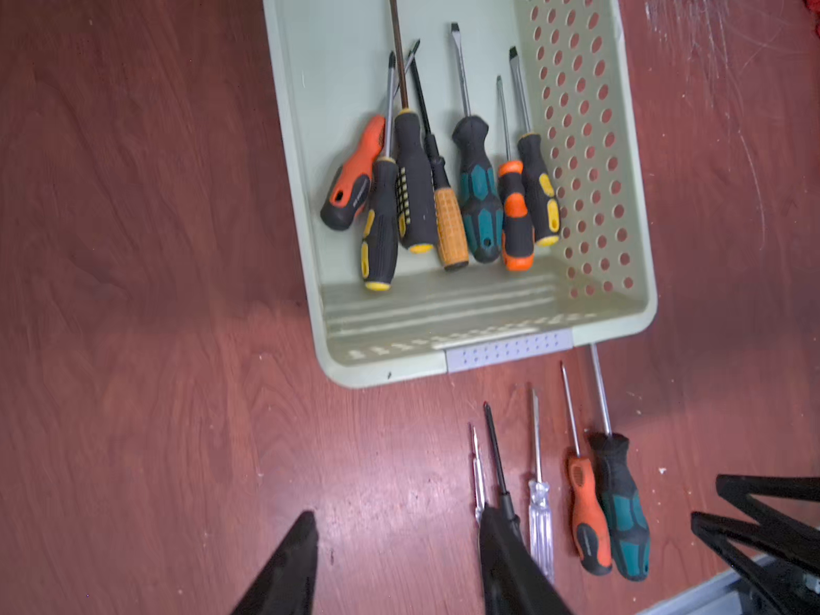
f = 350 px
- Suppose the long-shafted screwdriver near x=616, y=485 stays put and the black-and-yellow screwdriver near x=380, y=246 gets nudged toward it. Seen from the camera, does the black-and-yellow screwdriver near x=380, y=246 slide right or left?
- Right
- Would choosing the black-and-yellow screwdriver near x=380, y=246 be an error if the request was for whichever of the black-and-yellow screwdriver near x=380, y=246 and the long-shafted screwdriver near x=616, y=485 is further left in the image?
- No
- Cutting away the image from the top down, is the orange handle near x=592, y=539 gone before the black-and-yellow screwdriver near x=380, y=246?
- No
